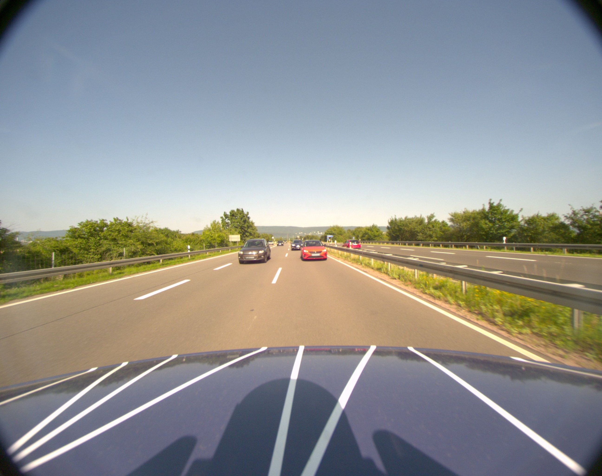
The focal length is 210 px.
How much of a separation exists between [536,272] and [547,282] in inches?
99.6

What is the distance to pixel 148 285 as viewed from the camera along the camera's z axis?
8708 mm

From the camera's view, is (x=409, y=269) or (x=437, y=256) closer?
(x=409, y=269)

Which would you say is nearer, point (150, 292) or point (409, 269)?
point (409, 269)

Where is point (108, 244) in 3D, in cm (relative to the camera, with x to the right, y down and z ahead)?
(-1275, 29, 1394)

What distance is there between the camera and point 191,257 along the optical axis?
21736mm

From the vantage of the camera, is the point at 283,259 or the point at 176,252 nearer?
the point at 283,259

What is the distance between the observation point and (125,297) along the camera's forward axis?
6.74 m

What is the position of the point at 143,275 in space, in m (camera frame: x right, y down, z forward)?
(-8.84, 1.94, 11.79)

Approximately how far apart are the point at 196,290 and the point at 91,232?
12.1m

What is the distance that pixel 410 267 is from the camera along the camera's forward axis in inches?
261

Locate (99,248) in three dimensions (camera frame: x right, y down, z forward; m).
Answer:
(-13.26, 0.54, 13.83)

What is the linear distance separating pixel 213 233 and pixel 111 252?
730 inches

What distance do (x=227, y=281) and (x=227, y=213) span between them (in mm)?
42433

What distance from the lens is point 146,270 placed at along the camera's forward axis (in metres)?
12.8

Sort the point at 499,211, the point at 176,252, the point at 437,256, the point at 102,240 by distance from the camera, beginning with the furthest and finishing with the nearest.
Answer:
the point at 499,211, the point at 176,252, the point at 437,256, the point at 102,240

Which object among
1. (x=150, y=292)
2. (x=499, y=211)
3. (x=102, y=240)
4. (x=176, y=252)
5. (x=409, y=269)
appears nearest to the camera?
(x=409, y=269)

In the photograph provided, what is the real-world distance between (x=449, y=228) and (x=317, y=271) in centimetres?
3229

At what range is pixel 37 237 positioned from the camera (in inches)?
418

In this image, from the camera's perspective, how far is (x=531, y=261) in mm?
13025

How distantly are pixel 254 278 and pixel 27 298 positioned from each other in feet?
24.1

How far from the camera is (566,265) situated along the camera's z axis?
11092mm

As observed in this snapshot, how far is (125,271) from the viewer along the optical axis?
12407 mm
